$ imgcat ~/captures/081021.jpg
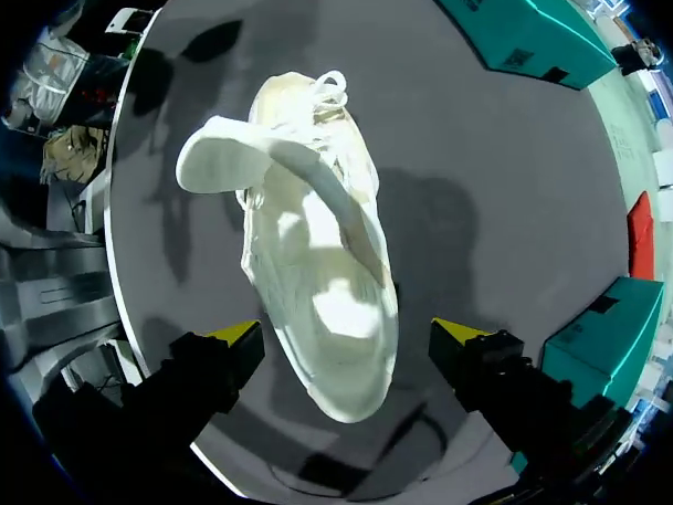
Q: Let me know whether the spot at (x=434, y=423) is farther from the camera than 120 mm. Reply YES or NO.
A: YES
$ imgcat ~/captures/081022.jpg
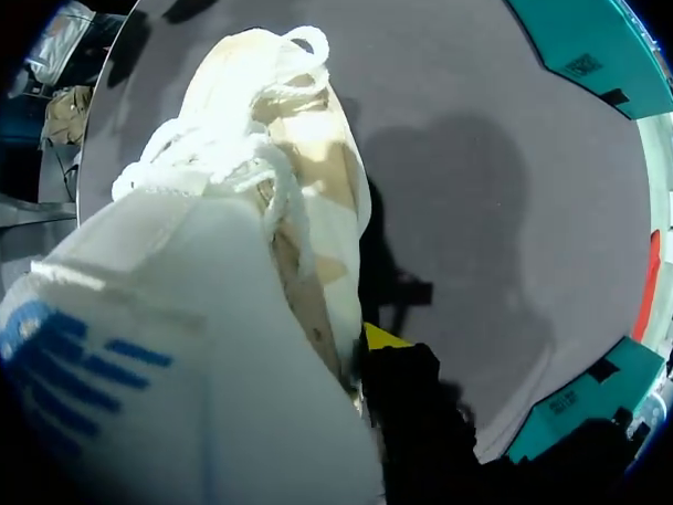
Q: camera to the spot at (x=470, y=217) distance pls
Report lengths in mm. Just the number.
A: 143
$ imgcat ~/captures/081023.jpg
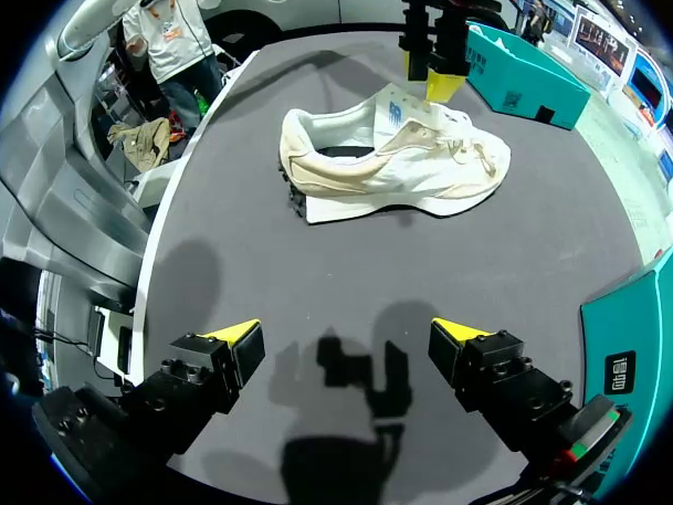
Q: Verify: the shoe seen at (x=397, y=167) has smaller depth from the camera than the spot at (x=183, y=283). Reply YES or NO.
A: YES
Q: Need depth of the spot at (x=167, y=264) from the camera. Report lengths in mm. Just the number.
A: 281
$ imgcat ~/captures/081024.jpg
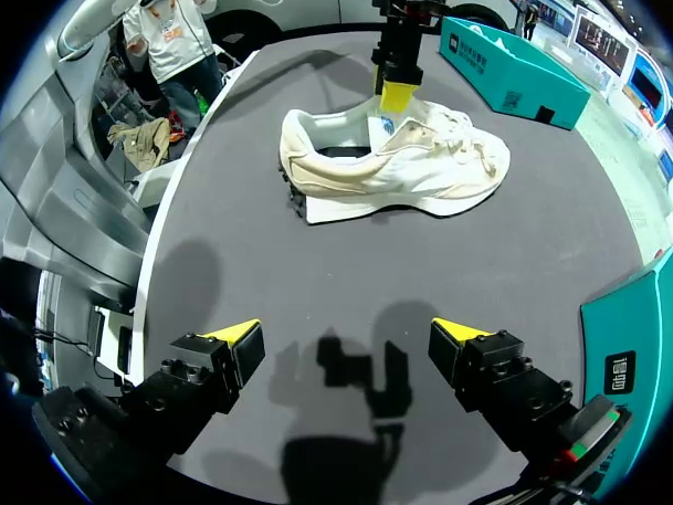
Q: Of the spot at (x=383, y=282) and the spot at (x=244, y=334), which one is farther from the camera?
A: spot at (x=383, y=282)
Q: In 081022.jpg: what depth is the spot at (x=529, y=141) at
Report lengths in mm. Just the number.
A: 126
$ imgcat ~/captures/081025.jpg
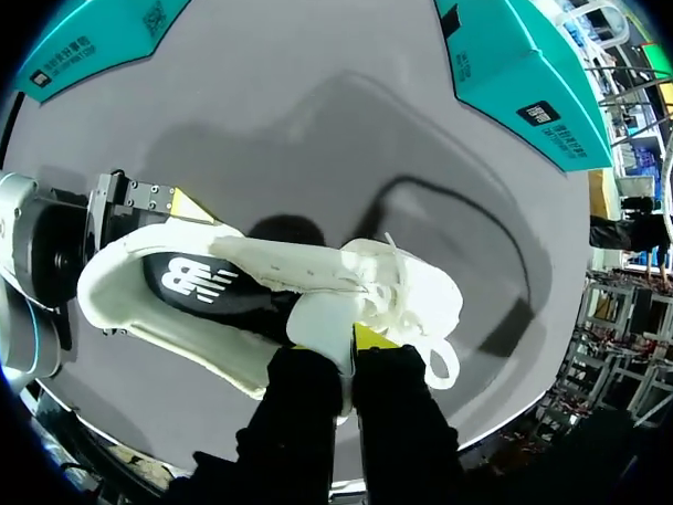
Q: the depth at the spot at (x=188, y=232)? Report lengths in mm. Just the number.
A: 140
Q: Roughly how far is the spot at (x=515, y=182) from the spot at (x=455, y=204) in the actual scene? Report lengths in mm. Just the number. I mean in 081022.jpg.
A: 60
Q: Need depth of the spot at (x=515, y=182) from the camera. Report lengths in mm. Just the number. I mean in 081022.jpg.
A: 135
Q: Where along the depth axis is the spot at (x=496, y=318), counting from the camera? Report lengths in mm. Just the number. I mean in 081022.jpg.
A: 154
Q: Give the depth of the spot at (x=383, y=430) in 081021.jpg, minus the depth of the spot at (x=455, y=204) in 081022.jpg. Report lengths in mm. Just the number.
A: 96
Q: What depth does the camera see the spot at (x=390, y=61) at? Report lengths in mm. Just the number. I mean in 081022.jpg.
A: 128
